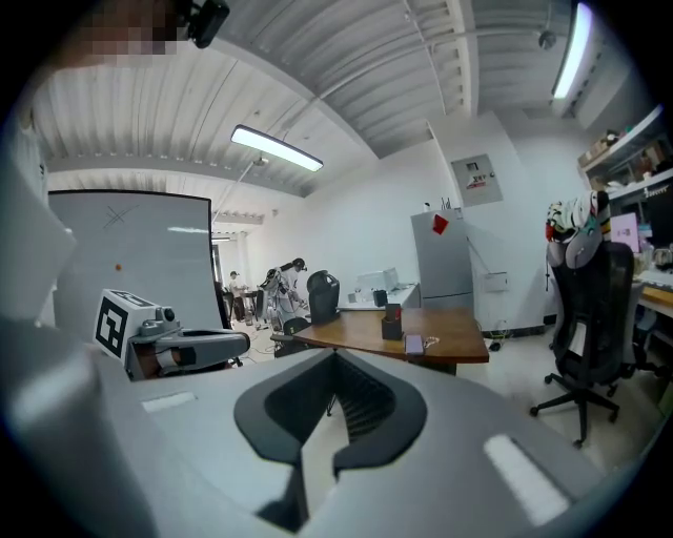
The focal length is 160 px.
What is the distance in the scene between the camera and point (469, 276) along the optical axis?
50.92 inches

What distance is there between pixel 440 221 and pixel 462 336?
3.952ft

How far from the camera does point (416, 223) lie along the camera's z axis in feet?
4.778

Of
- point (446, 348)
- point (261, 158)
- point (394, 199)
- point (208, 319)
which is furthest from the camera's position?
point (394, 199)

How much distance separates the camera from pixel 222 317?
86.3 centimetres

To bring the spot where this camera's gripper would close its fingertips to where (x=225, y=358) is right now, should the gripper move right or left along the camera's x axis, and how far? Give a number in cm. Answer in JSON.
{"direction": "left", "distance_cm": 11.9}

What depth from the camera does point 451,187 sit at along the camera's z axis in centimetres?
167.6

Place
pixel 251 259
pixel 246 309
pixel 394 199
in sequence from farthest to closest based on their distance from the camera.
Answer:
pixel 251 259, pixel 246 309, pixel 394 199

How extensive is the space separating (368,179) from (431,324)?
2362mm

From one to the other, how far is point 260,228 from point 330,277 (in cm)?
379.7

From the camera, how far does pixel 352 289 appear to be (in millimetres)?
2653

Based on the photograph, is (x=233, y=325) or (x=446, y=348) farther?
(x=233, y=325)

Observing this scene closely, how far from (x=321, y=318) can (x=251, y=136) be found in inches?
71.68

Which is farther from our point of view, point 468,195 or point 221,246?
point 221,246

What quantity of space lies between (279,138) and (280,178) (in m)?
0.944

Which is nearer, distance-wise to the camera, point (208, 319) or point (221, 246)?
point (208, 319)

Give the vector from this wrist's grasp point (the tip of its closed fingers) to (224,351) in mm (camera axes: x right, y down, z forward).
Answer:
(-119, 38, 37)

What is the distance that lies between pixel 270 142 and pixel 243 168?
43.17 inches

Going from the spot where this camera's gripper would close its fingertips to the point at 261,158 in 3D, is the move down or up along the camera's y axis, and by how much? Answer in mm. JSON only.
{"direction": "up", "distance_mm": 1409}

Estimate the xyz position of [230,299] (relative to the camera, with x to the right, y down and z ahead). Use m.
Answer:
(-1.295, 0.367, 1.694)

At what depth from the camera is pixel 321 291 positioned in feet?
3.890

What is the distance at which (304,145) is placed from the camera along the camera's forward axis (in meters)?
1.889

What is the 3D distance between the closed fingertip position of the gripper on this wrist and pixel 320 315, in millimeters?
1116

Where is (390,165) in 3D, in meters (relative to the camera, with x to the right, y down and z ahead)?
(0.809, -1.599, 2.109)

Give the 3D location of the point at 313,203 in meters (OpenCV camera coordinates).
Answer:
(-0.476, -1.326, 3.006)

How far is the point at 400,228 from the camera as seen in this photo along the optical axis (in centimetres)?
214.5

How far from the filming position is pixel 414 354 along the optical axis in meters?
0.528
